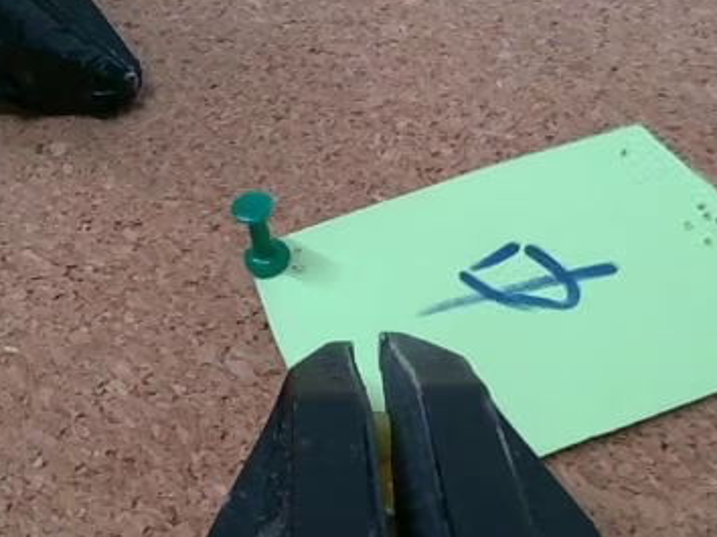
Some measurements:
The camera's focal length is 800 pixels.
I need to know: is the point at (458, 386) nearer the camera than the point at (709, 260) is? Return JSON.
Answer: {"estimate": true}
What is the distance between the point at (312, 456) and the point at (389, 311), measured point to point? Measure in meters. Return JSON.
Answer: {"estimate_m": 0.055}
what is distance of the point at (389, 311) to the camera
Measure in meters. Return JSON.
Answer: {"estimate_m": 0.126}
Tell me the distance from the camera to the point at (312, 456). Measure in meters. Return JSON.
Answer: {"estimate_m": 0.073}
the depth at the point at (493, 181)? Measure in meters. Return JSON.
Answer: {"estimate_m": 0.144}
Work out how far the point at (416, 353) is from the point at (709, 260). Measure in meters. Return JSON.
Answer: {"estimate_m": 0.061}
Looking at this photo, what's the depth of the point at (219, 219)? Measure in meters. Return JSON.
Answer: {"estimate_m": 0.141}
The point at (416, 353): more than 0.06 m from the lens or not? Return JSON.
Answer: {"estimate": true}
